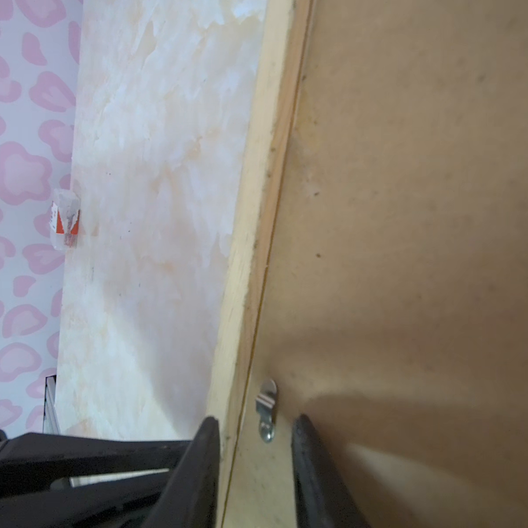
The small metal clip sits 2.1 cm from the gripper's fingertips.
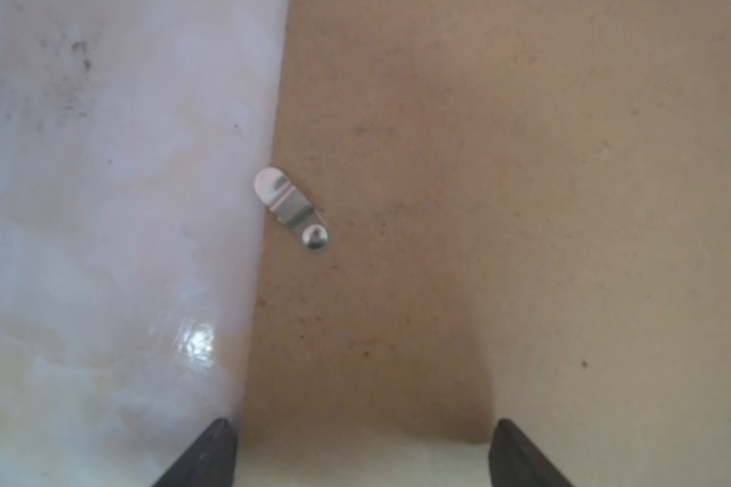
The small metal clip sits 6.1 cm from the gripper's fingertips.
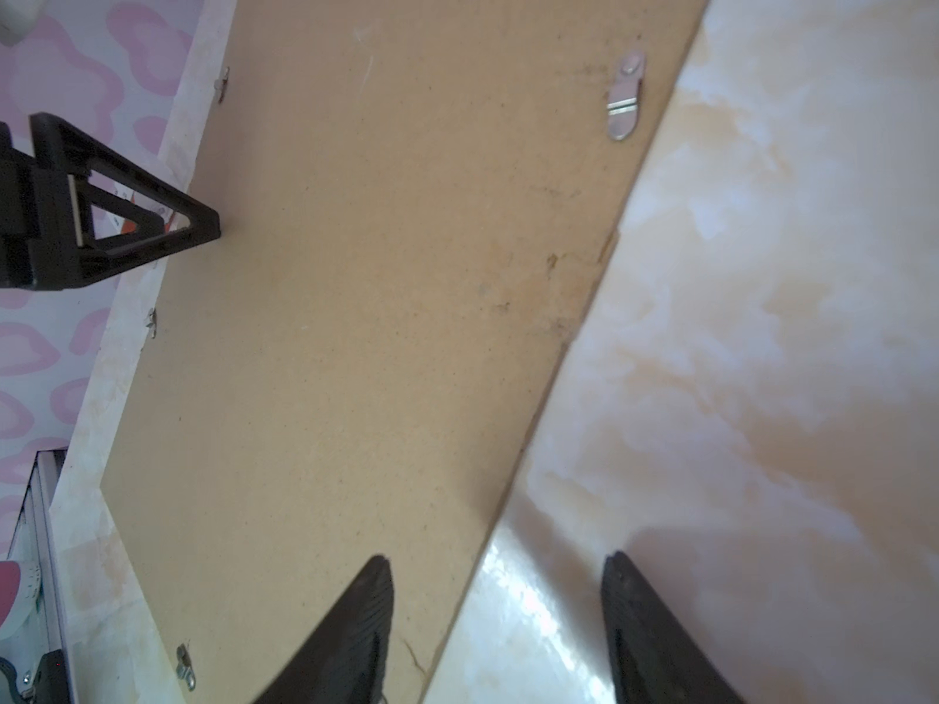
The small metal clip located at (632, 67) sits 12.9 cm from the gripper's fingertips.
